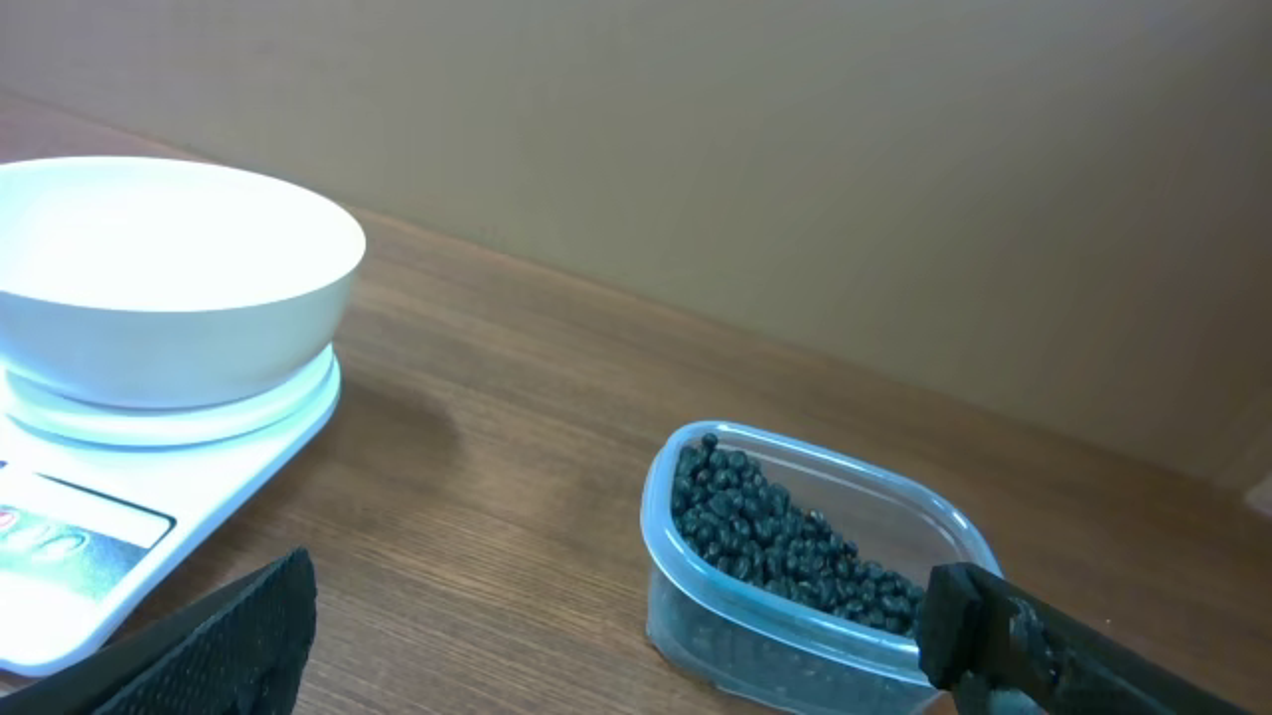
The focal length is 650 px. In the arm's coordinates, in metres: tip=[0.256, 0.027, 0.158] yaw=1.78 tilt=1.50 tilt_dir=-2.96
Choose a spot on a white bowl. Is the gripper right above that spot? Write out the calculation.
White bowl: at (179, 261)
Spot straight below the gripper: below the picture
Offset right in the picture ≈ -0.230 m
Offset up in the picture ≈ 0.271 m
Picture right, in the arm's axes = (cos(yaw), sin(yaw)) = (cos(1.78), sin(1.78)) = (-0.208, 0.978)
Picture up, in the arm's axes = (-sin(yaw), cos(yaw)) = (-0.978, -0.208)
Move = offset right * picture right + offset up * picture up = -0.230 * (-0.208, 0.978) + 0.271 * (-0.978, -0.208) = (-0.217, -0.281) m
New position = tip + move = (0.256, 0.027) + (-0.217, -0.281) = (0.039, -0.254) m
Length of the move = sqrt((-0.217)^2 + (-0.281)^2) = 0.355 m
Lined up (within 0.02 m)? 0.355 >= 0.02, so no
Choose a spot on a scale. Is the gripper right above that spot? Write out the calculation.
Scale: at (126, 479)
Spot straight below the gripper: below the picture
Offset right in the picture ≈ -0.176 m
Offset up in the picture ≈ 0.140 m
Picture right, in the arm's axes = (cos(yaw), sin(yaw)) = (cos(1.78), sin(1.78)) = (-0.208, 0.978)
Picture up, in the arm's axes = (-sin(yaw), cos(yaw)) = (-0.978, -0.208)
Move = offset right * picture right + offset up * picture up = -0.176 * (-0.208, 0.978) + 0.140 * (-0.978, -0.208) = (-0.100, -0.201) m
New position = tip + move = (0.256, 0.027) + (-0.100, -0.201) = (0.156, -0.174) m
Length of the move = sqrt((-0.100)^2 + (-0.201)^2) = 0.225 m
Lined up (within 0.02 m)? 0.225 >= 0.02, so no
